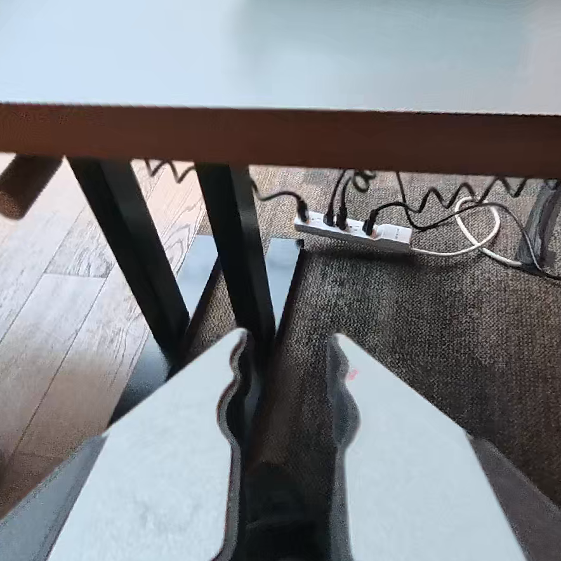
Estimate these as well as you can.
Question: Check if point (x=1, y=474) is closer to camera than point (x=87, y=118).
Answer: nope

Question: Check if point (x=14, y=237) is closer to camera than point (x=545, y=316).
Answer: nope

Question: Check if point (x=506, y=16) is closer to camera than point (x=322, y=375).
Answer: yep

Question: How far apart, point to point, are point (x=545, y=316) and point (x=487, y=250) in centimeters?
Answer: 19.7

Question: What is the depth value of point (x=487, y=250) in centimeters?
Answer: 113.0

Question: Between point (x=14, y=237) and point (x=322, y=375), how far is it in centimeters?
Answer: 89.2

